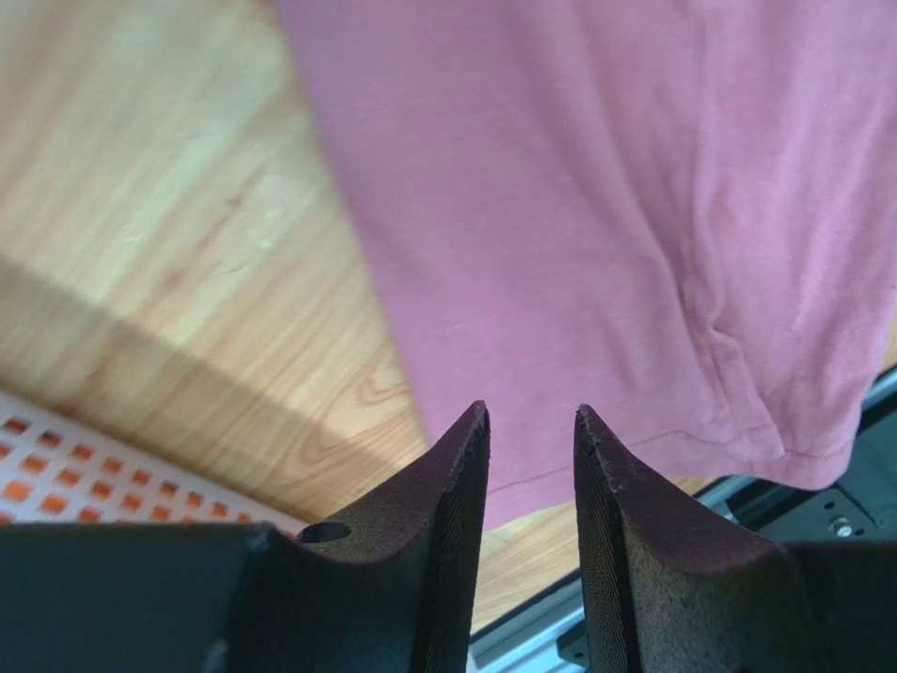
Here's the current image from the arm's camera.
Q: What direction, left or right, puts the gripper in line with the cloth at [639, 169]? Return JSON.
A: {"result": "right"}
Q: How far in front of the end effector tip, along its axis, is the cloth at [639, 169]? Measure in centimetres. Roughly is fine. Return JSON.
A: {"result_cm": 10}
